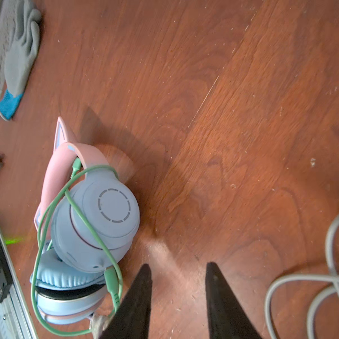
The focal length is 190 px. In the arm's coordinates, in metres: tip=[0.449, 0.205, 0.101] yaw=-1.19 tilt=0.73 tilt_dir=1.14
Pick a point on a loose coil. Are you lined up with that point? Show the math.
Loose coil: at (330, 243)
Going straight down, the gripper lands at: (227, 228)
Gap right in the picture ~ 0.073 m
Gap up in the picture ~ 0.001 m
Picture right, in the arm's axes = (cos(yaw), sin(yaw)) = (cos(-1.19), sin(-1.19)) = (0.372, -0.928)
Picture up, in the arm's axes = (-sin(yaw), cos(yaw)) = (0.928, 0.372)
Move = gap right * picture right + gap up * picture up = 0.073 * (0.372, -0.928) + 0.001 * (0.928, 0.372) = (0.028, -0.067) m
Target = tip + move = (0.449, 0.205) + (0.028, -0.067) = (0.477, 0.138) m
Length of the move = sqrt(0.028**2 + (-0.067)**2) = 0.073 m
Lined up (within 0.02 m)? 0.073 >= 0.02, so no
